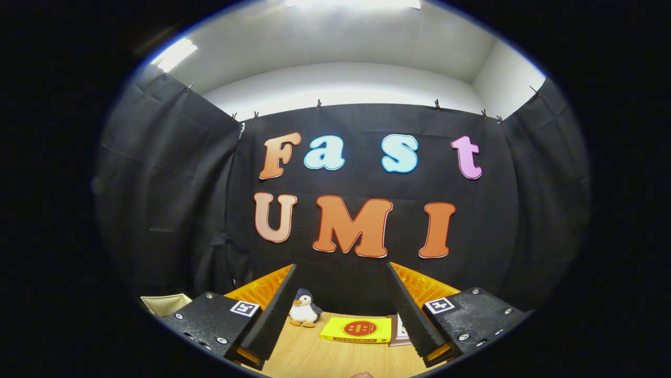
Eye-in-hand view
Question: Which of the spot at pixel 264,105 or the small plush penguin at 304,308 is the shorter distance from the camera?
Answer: The small plush penguin at 304,308.

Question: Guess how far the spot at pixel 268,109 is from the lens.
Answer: Around 47.9 in.

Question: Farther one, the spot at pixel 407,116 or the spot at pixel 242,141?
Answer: The spot at pixel 242,141.

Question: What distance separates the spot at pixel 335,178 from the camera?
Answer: Around 33.4 in.

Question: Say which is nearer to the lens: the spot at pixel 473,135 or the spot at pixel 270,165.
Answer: The spot at pixel 473,135.

